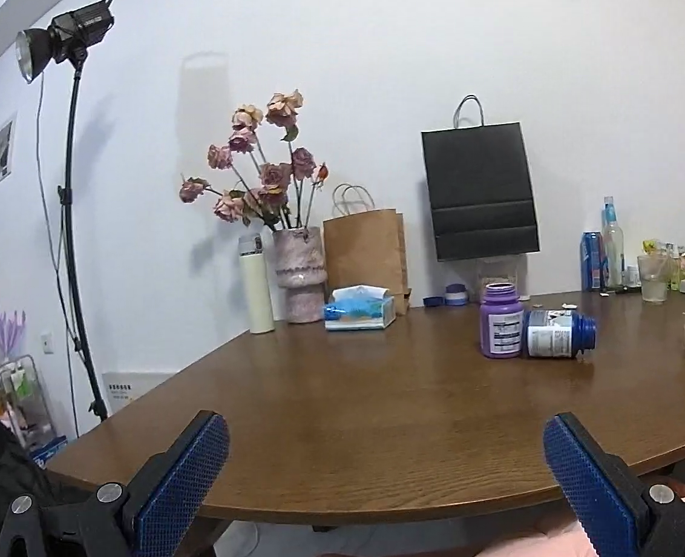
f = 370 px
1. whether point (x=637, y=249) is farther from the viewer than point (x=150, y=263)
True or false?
False
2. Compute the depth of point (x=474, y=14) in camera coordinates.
Approx. 87.4 cm
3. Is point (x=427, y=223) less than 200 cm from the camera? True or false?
True
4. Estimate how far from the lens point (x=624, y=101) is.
Approx. 81.7 cm
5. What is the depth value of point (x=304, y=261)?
Approx. 90.9 cm
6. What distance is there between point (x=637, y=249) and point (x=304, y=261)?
Approx. 96.6 cm
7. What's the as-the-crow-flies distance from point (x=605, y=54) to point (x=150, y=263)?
Approx. 161.5 cm
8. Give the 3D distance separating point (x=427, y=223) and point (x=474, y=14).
Approx. 68.9 cm
